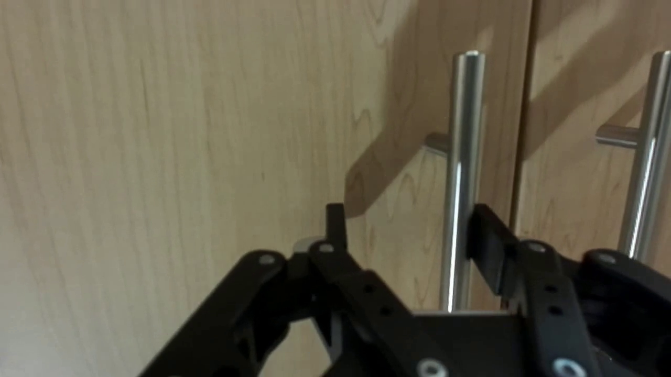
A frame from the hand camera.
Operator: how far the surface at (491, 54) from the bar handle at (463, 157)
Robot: 5.9 cm
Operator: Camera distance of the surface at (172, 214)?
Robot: 16.9 cm
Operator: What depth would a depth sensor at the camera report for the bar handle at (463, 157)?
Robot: 15.4 cm
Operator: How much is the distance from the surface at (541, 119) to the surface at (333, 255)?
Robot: 13.6 cm
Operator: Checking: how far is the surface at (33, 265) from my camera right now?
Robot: 16.6 cm
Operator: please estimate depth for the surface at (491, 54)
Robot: 17.8 cm
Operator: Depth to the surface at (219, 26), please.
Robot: 15.3 cm
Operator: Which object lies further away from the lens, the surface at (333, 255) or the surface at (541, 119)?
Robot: The surface at (541, 119)
